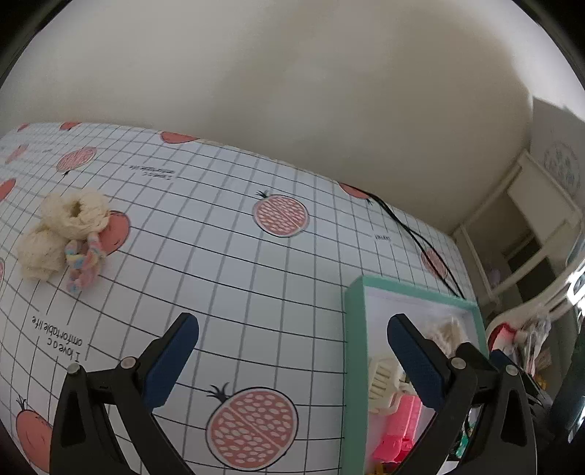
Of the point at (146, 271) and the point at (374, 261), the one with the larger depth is the point at (374, 261).
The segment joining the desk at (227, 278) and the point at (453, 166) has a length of 47 cm.
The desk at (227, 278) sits 18 cm from the camera.
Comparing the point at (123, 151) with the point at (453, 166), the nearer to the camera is the point at (123, 151).
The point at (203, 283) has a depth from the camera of 17 cm.
